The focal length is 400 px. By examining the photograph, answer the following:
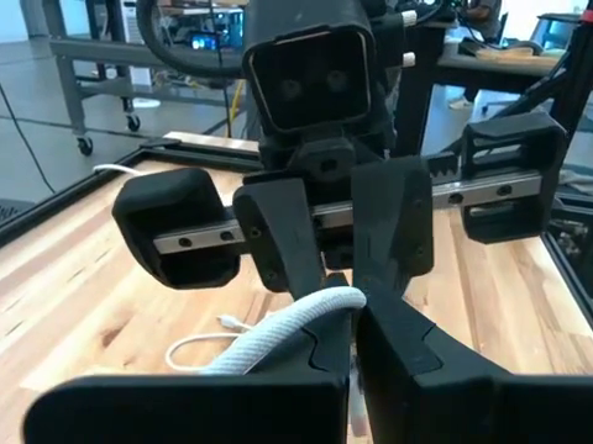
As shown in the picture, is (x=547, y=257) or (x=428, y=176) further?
(x=547, y=257)

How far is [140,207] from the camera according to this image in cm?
18.5

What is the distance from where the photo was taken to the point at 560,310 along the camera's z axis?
470 mm

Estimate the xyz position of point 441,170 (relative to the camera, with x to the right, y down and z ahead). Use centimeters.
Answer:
(6.6, -2.3, 18.0)

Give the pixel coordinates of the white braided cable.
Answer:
(309, 313)

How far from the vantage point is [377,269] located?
14.6cm

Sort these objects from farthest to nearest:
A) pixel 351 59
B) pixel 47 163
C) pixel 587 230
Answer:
1. pixel 47 163
2. pixel 587 230
3. pixel 351 59

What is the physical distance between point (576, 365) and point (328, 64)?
0.420m

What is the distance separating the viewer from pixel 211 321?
43.9 centimetres

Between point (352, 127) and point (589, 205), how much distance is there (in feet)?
2.272

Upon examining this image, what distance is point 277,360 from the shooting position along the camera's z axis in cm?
6.3

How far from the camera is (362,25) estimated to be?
5.96 inches

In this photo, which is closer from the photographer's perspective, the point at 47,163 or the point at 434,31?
the point at 434,31

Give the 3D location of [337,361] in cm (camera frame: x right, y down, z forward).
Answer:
(0.6, 2.2, 6.1)

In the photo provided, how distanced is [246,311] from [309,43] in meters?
0.350

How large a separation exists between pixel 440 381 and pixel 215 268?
173 mm

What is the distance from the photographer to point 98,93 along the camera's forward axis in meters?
2.811

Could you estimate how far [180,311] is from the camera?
0.450m
